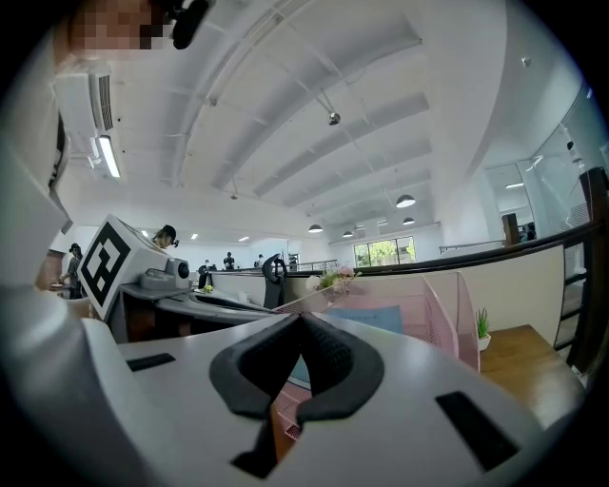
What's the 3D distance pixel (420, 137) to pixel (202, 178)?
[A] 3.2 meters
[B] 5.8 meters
B

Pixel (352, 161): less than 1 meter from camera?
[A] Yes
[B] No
B

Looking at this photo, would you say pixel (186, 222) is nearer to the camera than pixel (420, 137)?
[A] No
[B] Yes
A

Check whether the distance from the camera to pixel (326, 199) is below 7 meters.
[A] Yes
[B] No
A

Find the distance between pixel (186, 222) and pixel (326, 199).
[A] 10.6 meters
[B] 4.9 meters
B

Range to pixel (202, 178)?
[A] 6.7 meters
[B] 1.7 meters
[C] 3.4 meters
C

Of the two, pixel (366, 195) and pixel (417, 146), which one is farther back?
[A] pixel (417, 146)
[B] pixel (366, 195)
B

